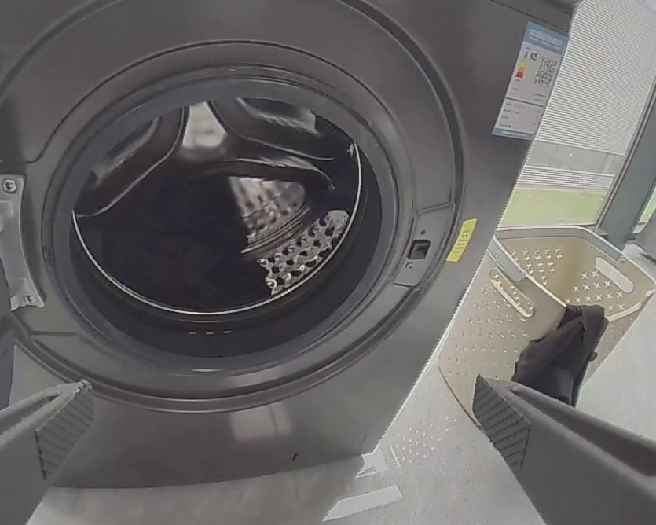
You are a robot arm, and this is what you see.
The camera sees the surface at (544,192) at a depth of 1.51 m.
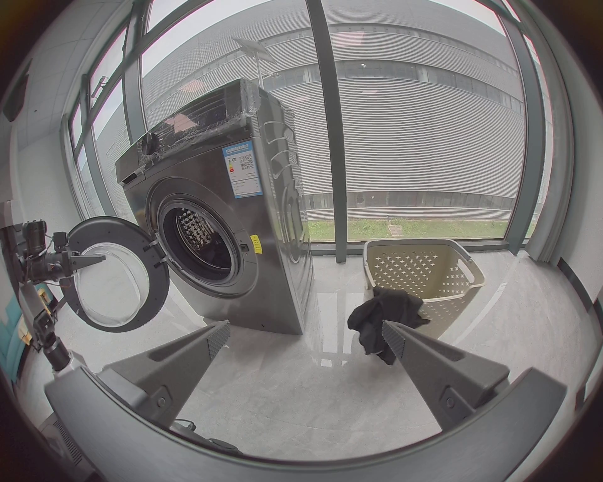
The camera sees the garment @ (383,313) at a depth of 0.36 m.
